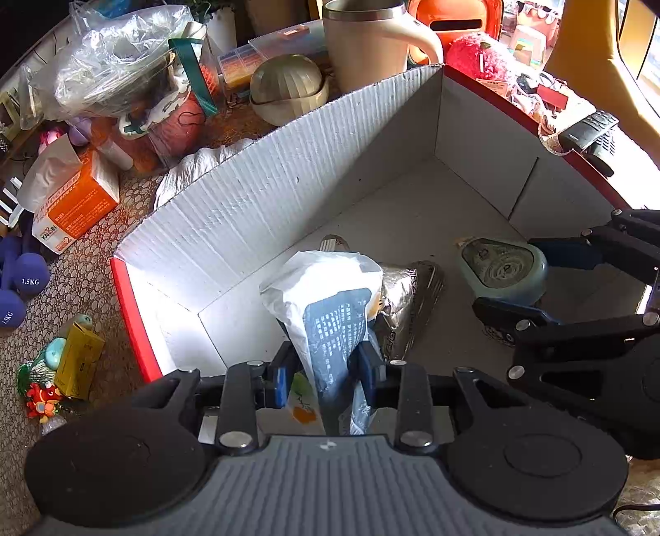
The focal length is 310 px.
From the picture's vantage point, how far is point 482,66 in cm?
27.9

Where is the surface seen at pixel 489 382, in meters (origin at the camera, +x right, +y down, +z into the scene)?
(0.049, 0.033, 0.080)

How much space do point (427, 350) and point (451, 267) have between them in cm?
7.1

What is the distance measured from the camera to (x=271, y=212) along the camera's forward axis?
0.708 feet

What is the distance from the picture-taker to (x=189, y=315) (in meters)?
0.225

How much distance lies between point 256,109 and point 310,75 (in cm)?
7.1

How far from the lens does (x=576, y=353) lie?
0.085 metres

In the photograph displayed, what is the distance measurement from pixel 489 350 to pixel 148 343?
218mm

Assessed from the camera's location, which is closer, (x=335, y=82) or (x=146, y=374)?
(x=146, y=374)

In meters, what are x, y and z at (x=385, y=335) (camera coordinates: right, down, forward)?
(0.034, 0.036, 0.177)

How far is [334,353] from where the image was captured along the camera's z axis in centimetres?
11.6

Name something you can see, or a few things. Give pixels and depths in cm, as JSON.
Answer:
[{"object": "rounded blue-green container", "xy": [501, 272], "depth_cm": 16.0}, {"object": "silver foil packet", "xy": [406, 305], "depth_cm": 18.8}, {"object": "cardboard box", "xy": [231, 215], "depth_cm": 19.6}]

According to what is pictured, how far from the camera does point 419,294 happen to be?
8.07 inches

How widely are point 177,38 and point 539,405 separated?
1.237 ft

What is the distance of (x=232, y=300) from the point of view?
0.248 metres

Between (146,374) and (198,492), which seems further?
(146,374)

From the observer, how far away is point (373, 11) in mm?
214

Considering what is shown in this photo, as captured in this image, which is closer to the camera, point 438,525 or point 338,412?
point 438,525
